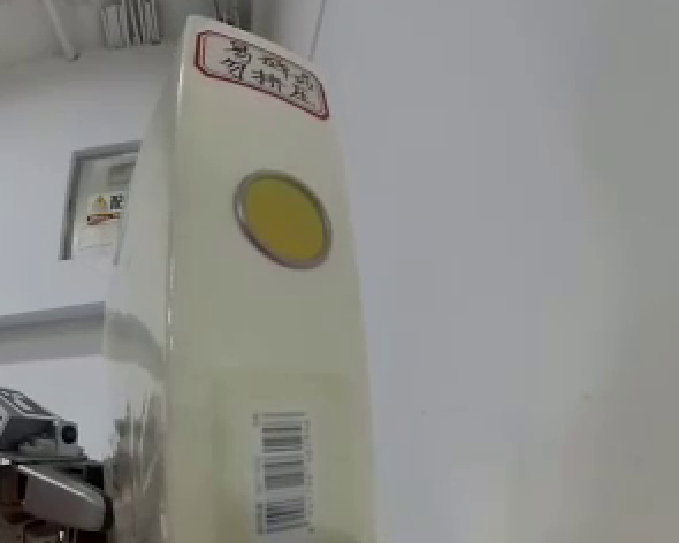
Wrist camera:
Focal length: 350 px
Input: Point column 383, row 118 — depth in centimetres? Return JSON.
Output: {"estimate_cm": 75}
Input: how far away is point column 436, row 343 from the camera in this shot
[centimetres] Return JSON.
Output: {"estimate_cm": 58}
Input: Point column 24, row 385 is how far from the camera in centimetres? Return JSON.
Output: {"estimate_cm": 89}
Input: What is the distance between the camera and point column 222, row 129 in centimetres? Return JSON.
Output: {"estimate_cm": 10}
